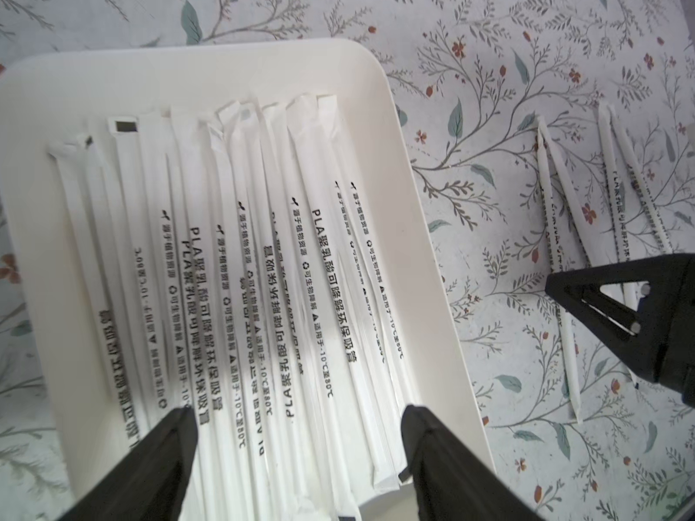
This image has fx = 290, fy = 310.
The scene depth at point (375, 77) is 17.6 centimeters.
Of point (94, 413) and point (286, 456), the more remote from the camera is point (286, 456).
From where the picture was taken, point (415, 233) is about 17.9 centimeters away.
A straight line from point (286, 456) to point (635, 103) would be 46.2 centimeters long.
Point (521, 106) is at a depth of 28.2 centimeters.
